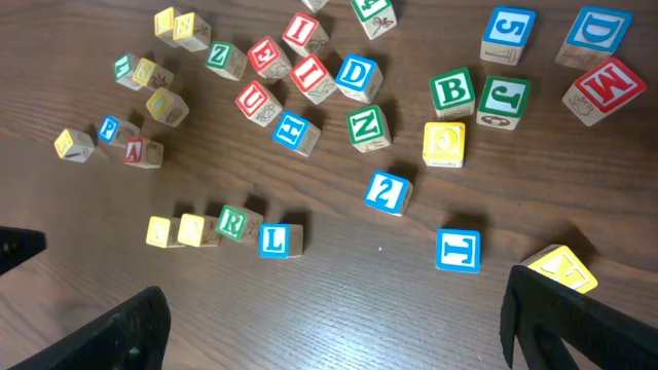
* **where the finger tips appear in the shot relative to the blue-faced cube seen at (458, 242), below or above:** below
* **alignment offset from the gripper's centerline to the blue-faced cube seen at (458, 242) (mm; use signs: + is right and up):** 97, -70
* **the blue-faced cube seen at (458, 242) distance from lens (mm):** 245
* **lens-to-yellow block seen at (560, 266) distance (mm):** 220
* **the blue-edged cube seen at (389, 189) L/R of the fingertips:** right
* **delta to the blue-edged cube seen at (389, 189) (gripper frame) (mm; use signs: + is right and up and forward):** 50, -46, 172
